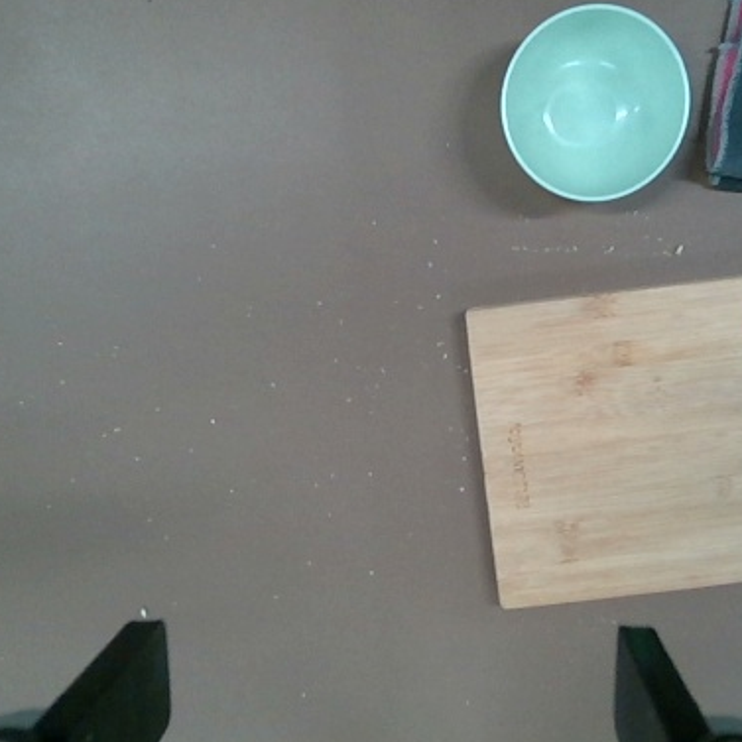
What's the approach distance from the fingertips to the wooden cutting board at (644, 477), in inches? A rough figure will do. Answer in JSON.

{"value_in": 16}

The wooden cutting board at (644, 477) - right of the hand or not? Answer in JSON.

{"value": true}

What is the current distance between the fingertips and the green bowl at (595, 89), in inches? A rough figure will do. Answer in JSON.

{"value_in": 17}

